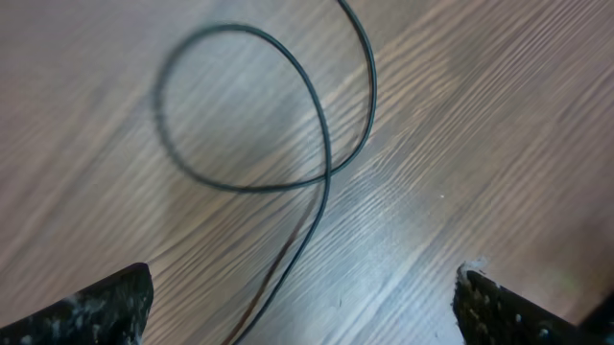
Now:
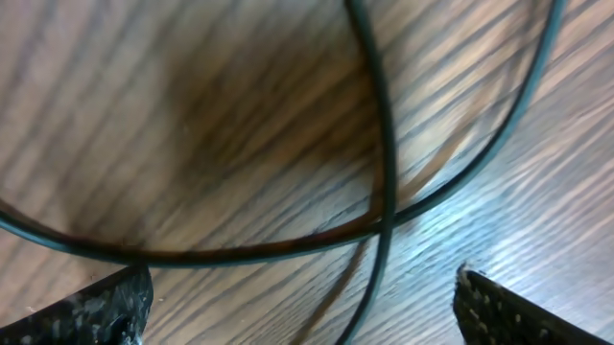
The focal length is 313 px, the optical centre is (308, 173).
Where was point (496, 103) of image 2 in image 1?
[365, 129]
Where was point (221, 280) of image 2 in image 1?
[260, 201]
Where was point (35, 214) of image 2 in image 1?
[190, 165]
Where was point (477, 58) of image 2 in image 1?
[355, 114]
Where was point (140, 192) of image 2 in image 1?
[234, 158]
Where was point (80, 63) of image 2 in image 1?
[224, 109]
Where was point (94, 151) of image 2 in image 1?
[220, 140]
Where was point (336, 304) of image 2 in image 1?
[309, 217]
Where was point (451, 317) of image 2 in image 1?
[362, 229]
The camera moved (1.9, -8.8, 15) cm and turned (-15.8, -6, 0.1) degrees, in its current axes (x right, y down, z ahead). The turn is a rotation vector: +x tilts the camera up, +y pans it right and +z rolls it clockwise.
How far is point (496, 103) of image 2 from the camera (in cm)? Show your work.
Match in image 1: (365, 129)
Lens distortion: small
With the camera's turn undone = (365, 129) rotated by (15.8, 6, -0.1) degrees = (406, 32)
Shift in x = 406 - 496 = -90 px
Pixels from centre = 406 - 308 = 98 px
Depth = (focal length * move right - pixels from centre * move ahead) / shift = (313 * 1.9 - 98 * 15) / (-90) = (594.7 - 1470) / (-90) = -875.3 / (-90) = 9.7 cm
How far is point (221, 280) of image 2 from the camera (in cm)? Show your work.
Match in image 1: (260, 201)
Lens distortion: small
With the camera's turn undone = (260, 201) rotated by (15.8, 6, -0.1) degrees = (293, 114)
Shift in y = 114 - 280 = -166 px
Pixels from centre = 114 - 173 = -59 px
Depth = (focal length * move down - pixels from centre * move ahead) / shift = (313 * (-8.8) - (-59) * 15) / (-166) = (-2754.4 - (-885)) / (-166) = -1869.4 / (-166) = 11.3 cm
